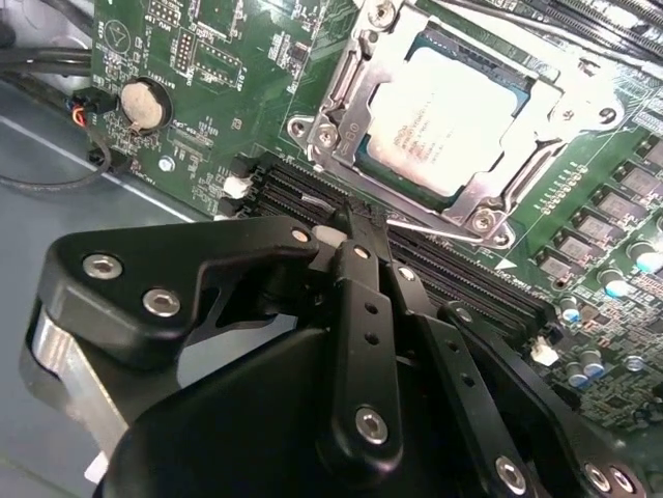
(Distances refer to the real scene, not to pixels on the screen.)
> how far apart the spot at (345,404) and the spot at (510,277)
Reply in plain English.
In the real scene, the spot at (345,404) and the spot at (510,277) are separated by 13.5 centimeters, point to point.
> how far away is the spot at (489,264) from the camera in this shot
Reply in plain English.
The spot at (489,264) appears at a camera distance of 17.5 centimeters.
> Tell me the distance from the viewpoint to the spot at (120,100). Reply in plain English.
The spot at (120,100) is at a depth of 18.3 centimeters.
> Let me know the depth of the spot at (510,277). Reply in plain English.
Looking through the camera, the spot at (510,277) is about 17.5 centimeters away.
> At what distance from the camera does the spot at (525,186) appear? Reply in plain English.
The camera sees the spot at (525,186) at a depth of 15.0 centimeters.
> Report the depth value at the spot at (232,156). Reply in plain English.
The camera depth at the spot at (232,156) is 18.2 centimeters.
